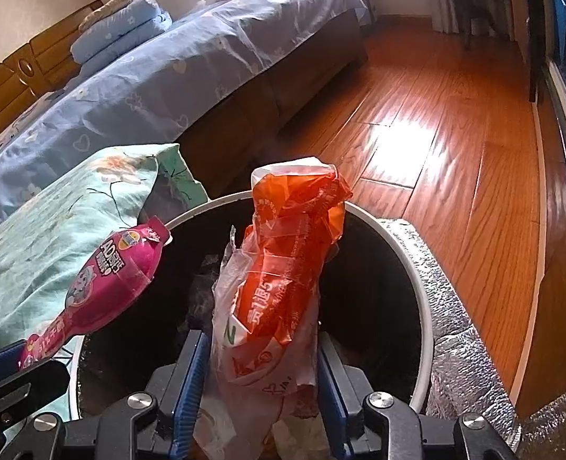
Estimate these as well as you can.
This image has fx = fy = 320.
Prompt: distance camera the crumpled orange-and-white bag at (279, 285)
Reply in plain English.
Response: Looks like 10.2 centimetres.

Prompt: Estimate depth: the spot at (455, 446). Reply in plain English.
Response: I'd say 6.1 centimetres.

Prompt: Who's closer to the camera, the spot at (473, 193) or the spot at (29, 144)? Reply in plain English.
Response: The spot at (29, 144), it seems.

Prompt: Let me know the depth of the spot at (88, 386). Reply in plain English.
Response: Roughly 15.2 centimetres from the viewpoint.

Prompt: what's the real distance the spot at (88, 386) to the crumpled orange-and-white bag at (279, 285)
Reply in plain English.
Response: I'd say 14.6 centimetres.

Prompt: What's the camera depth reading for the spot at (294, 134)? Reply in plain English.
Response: 116.8 centimetres, roughly.

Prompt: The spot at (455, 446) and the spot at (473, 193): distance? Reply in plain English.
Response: It comes to 83.5 centimetres.

